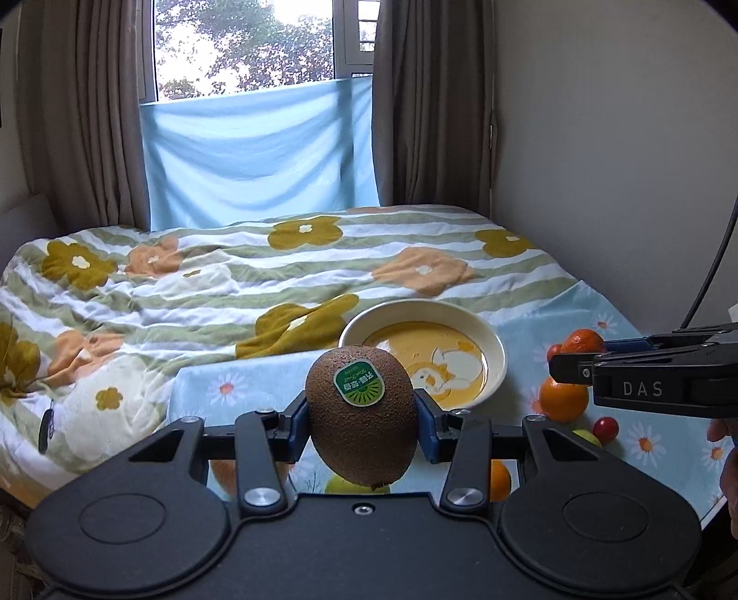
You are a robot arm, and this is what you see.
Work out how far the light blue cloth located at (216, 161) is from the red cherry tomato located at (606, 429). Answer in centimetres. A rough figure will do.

169 cm

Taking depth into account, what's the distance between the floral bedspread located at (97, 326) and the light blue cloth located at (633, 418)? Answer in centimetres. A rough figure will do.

123 cm

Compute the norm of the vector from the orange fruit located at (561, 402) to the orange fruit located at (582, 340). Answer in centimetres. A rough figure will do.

17 cm

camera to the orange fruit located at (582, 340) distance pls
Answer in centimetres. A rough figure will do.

19 cm

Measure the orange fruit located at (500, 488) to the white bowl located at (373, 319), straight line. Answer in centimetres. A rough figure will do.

28 cm

